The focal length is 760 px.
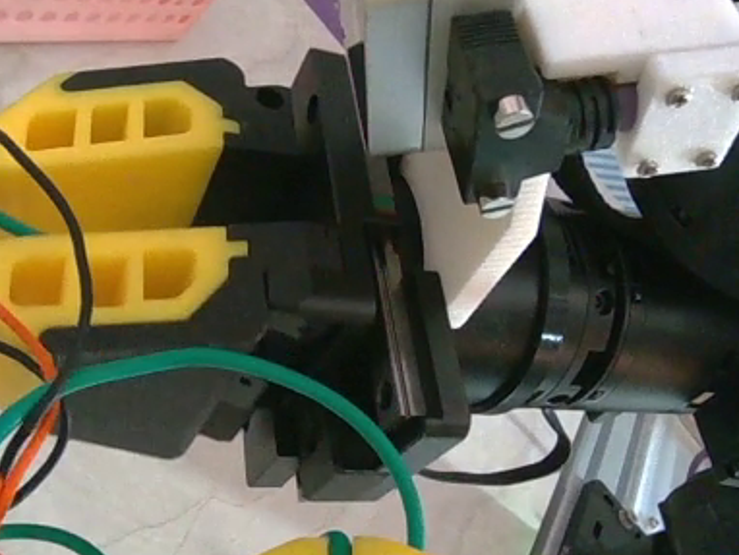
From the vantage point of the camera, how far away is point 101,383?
0.437 ft

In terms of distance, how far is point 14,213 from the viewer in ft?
0.496

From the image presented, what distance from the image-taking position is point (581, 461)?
548 mm

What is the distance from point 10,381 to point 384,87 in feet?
0.280

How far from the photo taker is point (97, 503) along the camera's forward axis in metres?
0.288

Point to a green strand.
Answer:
(194, 358)

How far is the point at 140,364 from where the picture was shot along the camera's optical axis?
0.125 metres

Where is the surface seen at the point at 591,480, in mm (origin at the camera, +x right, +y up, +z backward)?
(153, -140, -526)

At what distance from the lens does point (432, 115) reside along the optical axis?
0.388ft

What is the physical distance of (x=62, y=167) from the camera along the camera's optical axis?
0.148m

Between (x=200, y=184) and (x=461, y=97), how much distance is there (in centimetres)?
7.1

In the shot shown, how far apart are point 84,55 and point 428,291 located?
1.141 ft

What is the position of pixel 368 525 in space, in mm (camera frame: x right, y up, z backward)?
(-1, -124, -377)

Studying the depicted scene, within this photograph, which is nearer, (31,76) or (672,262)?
(672,262)

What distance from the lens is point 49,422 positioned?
126mm

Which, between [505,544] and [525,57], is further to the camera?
[505,544]

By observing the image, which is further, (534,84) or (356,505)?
(356,505)

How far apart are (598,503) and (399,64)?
468mm
